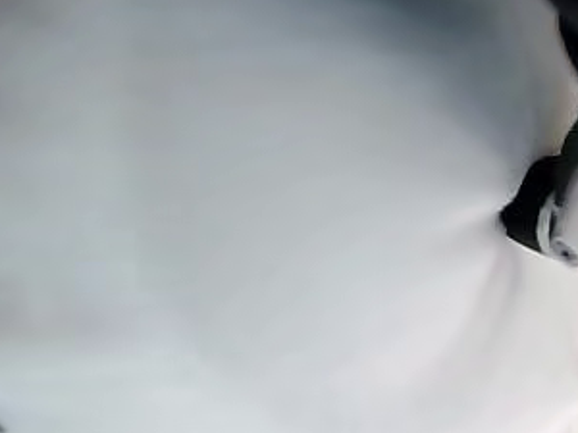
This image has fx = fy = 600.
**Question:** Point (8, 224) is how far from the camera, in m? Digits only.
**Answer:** 0.099

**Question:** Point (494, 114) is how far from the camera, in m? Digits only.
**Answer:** 0.124

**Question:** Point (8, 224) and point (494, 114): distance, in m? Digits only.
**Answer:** 0.093

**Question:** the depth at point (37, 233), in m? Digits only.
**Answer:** 0.099

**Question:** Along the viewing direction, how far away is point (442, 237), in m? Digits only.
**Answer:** 0.126

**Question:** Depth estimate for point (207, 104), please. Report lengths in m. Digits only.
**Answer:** 0.108

